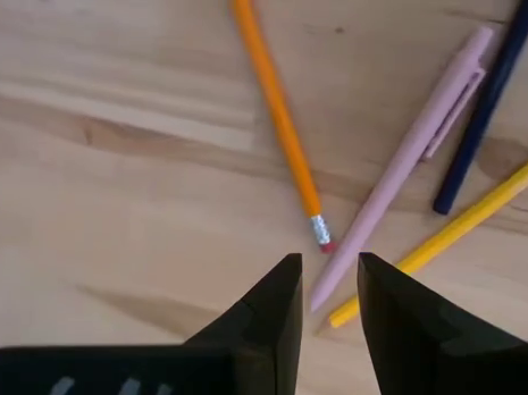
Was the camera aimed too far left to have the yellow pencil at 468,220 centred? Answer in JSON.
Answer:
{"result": "yes"}
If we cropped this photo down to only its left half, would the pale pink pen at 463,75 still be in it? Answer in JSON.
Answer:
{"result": "no"}
